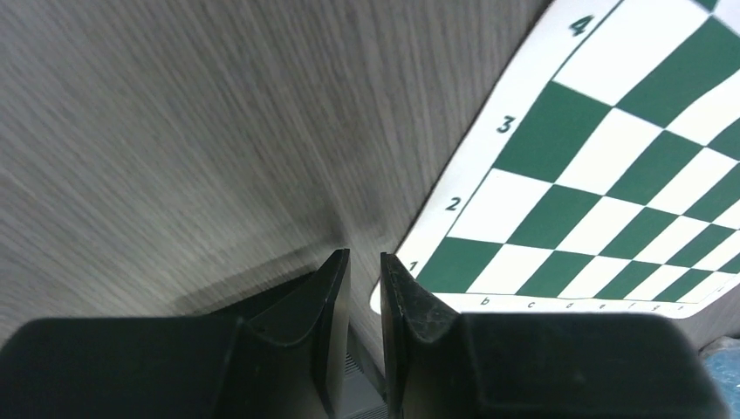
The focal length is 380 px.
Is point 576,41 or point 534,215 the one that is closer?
point 576,41

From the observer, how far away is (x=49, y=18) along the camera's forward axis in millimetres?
82

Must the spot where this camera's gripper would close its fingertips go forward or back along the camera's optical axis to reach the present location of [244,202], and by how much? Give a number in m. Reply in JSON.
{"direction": "back", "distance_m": 0.022}

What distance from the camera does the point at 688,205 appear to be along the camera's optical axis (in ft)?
0.69

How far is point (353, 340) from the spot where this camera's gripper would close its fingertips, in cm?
6.7

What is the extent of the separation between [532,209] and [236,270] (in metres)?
0.13

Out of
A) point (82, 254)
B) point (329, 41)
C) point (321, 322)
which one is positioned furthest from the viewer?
point (82, 254)

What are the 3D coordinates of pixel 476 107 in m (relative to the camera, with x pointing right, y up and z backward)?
(0.036, 0.035, -0.129)

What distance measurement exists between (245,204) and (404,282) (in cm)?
6.1

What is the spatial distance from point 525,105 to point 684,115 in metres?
0.08

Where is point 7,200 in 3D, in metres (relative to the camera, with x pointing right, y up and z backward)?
(-0.102, 0.003, -0.105)

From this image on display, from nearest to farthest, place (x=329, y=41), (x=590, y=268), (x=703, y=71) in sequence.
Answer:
(x=329, y=41), (x=703, y=71), (x=590, y=268)

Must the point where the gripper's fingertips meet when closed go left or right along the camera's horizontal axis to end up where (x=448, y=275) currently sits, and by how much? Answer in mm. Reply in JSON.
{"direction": "right", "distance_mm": 42}

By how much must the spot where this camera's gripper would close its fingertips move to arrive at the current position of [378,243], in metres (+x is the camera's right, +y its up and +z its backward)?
(0.007, 0.005, -0.010)

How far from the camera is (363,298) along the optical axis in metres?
0.18

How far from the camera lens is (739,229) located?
0.810 feet

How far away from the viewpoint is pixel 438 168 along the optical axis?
0.14 meters

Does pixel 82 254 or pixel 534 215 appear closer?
pixel 82 254

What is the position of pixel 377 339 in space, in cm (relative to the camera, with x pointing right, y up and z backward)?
(0.4, -7.2, -21.0)

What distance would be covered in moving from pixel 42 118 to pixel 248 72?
0.171 ft

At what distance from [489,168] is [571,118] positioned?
0.116ft

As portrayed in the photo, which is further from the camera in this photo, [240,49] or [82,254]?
[82,254]

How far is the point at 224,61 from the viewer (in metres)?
0.10

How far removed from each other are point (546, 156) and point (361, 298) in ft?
0.34

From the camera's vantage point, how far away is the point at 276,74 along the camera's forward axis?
0.10 m

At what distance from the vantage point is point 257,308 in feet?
0.52

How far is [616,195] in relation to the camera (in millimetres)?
183
